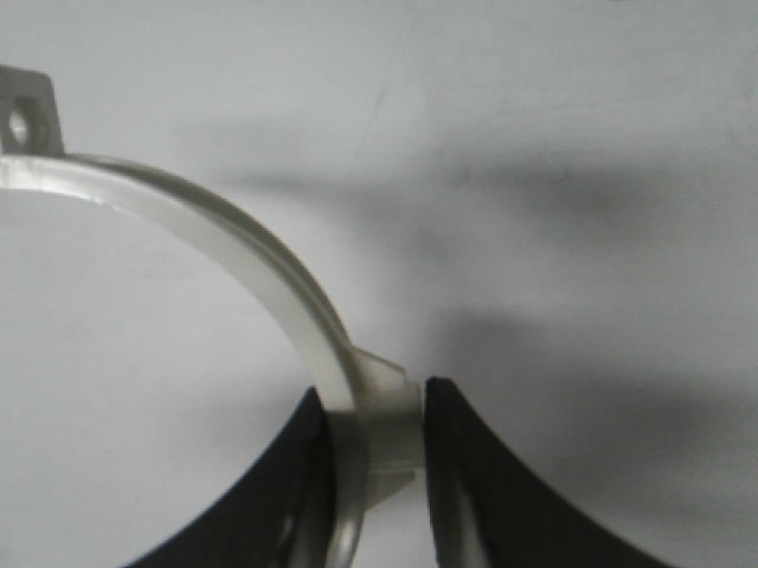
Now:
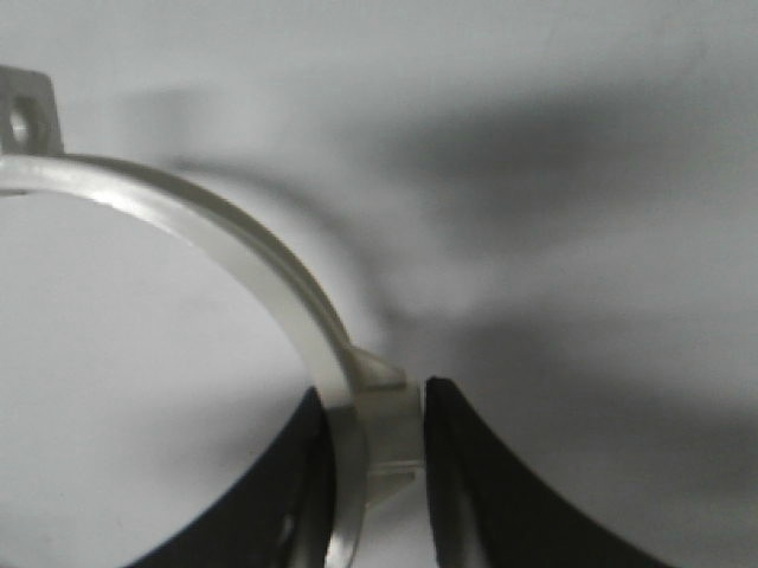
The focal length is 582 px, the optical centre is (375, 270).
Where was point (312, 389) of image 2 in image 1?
on the gripper
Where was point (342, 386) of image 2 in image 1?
moved
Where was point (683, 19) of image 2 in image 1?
[453, 153]
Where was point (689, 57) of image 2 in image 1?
[456, 181]
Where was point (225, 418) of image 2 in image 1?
[83, 427]
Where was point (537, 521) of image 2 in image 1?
on the gripper
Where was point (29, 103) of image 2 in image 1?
moved
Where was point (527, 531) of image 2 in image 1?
on the gripper
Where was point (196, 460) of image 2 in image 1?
[56, 460]
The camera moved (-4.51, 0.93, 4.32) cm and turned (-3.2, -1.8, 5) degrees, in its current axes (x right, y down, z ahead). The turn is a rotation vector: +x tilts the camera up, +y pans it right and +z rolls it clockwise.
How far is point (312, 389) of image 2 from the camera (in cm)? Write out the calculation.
In image 1: it moves with the camera, so can't triangulate
Depth by eye ≈ 11.1 cm
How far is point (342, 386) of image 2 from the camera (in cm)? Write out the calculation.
In image 1: it moved, so can't triangulate
Depth by eye ≈ 10.5 cm
